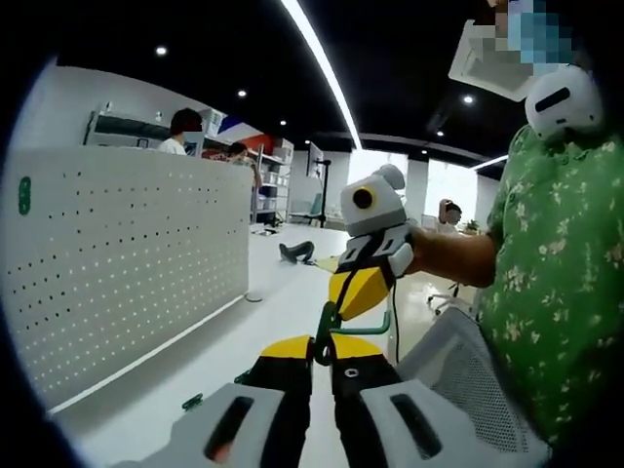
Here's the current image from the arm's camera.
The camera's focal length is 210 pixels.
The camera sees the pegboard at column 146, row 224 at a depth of 255 mm.
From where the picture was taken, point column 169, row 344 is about 304 mm away.
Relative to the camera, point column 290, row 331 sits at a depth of 445 mm.
